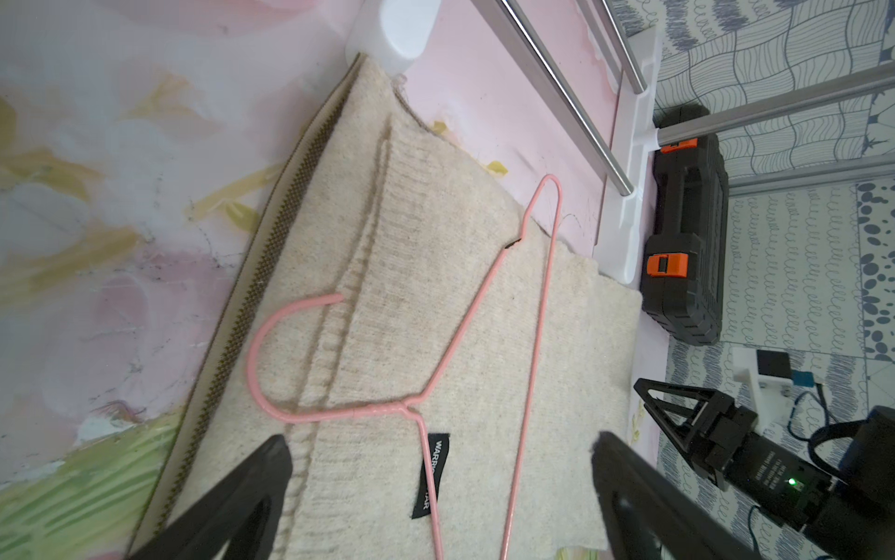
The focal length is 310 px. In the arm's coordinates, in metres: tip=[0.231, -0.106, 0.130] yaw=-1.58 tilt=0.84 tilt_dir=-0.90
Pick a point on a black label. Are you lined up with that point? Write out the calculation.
Black label: pixel (439, 440)
Spot straight below the gripper: (327, 379)
Error right in the image: about 0.074 m
Error up in the image: about -0.052 m
Image right, in the arm's axes = (cos(yaw), sin(yaw)) = (cos(-1.58), sin(-1.58)) = (-0.009, -1.000)
Image up, in the arm's axes = (-sin(yaw), cos(yaw)) = (1.000, -0.009)
Move = error right * image right + error up * image up = 0.074 * (-0.009, -1.000) + (-0.052) * (1.000, -0.009) = (-0.053, -0.074) m
Goal = tip + move = (0.231, -0.106) + (-0.053, -0.074) = (0.178, -0.180) m
Distance to move = sqrt((-0.053)^2 + (-0.074)^2) = 0.091 m
Lined up (within 0.02 m)? 0.091 >= 0.02, so no
